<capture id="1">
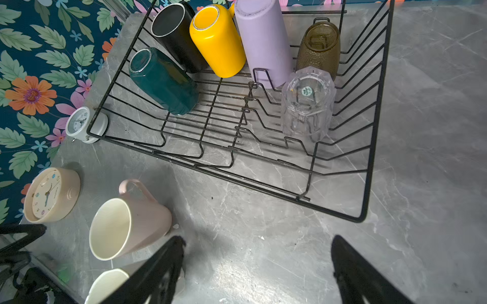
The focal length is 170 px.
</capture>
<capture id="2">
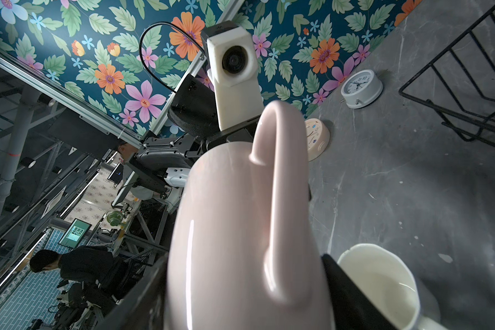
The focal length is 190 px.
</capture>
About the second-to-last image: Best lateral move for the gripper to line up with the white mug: left.
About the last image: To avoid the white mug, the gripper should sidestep left.
